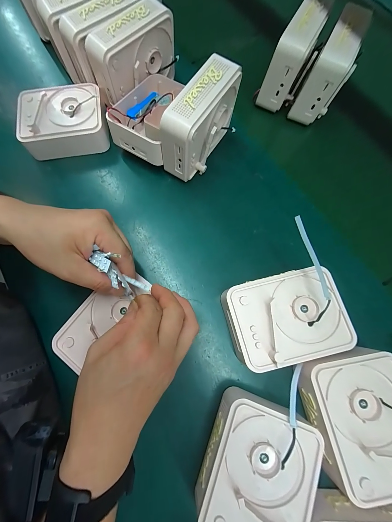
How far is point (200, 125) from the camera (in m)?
0.267
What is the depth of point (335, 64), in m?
0.297
